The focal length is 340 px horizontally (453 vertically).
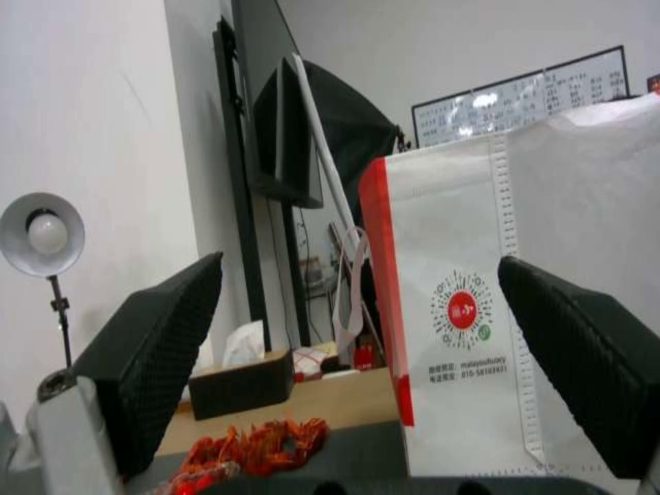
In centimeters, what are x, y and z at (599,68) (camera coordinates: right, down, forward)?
(192.6, -98.2, 237.2)

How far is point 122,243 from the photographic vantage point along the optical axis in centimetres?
89.7

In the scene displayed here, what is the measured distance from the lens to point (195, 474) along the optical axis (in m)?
0.510

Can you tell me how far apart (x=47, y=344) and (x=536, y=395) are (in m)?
1.189

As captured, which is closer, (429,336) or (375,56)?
(429,336)

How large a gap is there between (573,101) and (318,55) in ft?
6.444

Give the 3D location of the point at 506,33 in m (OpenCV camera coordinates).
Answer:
(1.345, -1.257, 2.550)

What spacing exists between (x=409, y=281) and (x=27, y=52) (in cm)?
120.0

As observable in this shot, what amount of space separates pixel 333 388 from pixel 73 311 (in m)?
0.753

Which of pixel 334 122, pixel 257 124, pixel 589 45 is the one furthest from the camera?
pixel 589 45

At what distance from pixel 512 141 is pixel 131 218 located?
0.935 m

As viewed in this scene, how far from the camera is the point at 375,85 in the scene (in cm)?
270.5

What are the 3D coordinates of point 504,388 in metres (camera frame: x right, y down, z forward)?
(0.129, 0.078, 0.248)

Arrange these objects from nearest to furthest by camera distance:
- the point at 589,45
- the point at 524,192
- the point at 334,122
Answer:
1. the point at 524,192
2. the point at 334,122
3. the point at 589,45

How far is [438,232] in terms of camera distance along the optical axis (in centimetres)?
25.4

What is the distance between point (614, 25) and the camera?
2442 millimetres

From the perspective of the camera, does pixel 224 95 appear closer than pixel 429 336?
No

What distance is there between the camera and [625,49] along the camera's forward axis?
2.429 metres

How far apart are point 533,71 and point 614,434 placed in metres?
2.995

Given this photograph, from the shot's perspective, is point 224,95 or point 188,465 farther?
point 224,95

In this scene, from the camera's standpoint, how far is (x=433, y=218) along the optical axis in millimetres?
254

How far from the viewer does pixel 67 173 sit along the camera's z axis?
90.9cm

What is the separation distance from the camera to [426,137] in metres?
2.537
